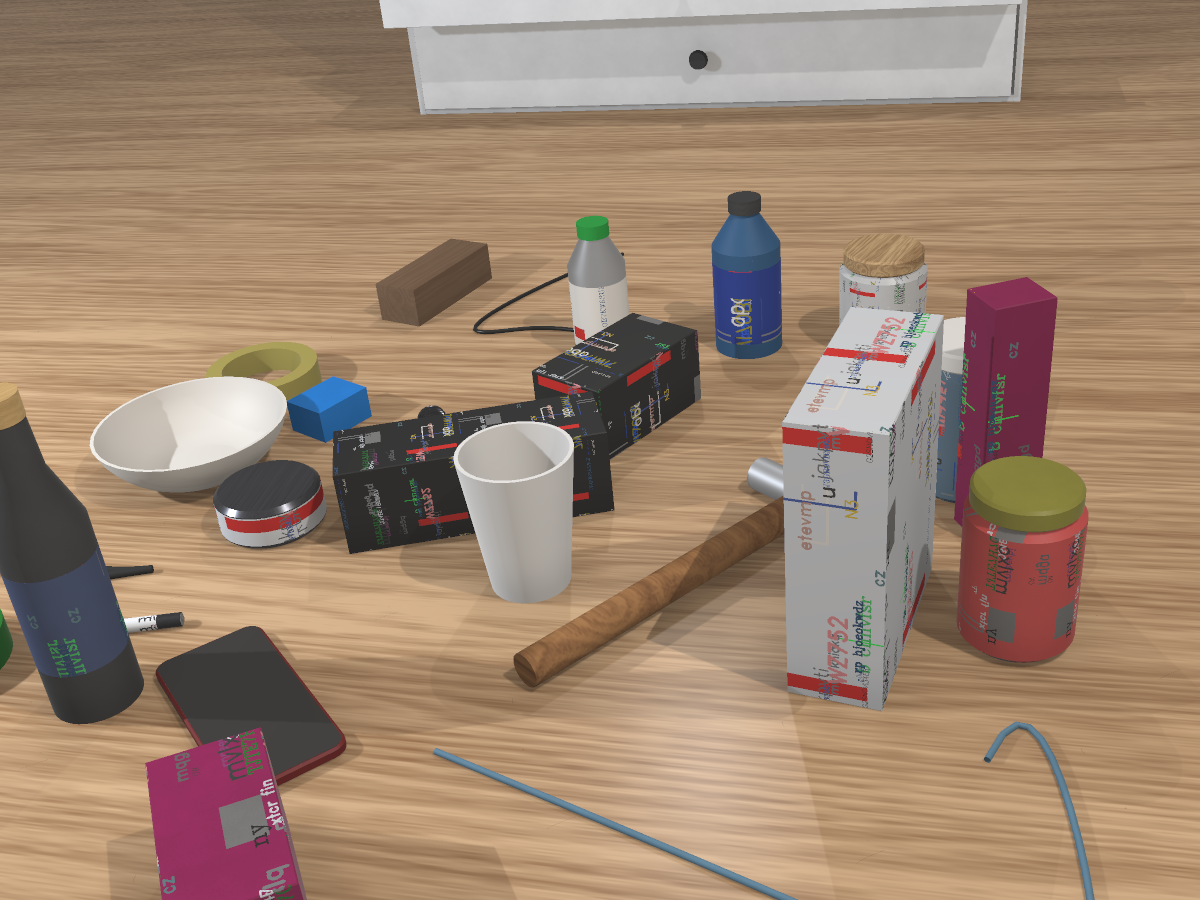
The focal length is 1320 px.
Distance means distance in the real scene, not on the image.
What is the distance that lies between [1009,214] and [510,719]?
0.951 meters

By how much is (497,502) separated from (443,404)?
0.347 metres

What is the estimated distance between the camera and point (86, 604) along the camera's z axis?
2.745 ft

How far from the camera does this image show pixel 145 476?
106.9 centimetres

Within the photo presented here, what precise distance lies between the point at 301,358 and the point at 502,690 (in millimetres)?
530

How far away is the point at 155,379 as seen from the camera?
1.322 meters

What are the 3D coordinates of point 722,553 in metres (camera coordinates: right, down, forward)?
(0.087, 0.074, 0.941)

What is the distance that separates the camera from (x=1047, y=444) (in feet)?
3.508

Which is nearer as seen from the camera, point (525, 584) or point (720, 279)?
point (525, 584)

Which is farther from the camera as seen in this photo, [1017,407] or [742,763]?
[1017,407]

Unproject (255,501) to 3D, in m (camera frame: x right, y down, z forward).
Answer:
(-0.269, 0.040, 1.032)

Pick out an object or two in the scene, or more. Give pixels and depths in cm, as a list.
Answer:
- box [1004,376]: 89.0 cm
- bottle [747,281]: 120.7 cm

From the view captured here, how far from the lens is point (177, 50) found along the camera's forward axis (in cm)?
263.5

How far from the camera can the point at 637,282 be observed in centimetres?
142.7

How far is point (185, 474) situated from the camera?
106.8 cm

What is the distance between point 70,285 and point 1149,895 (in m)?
1.340

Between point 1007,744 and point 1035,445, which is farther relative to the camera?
point 1035,445

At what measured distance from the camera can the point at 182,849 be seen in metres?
0.666
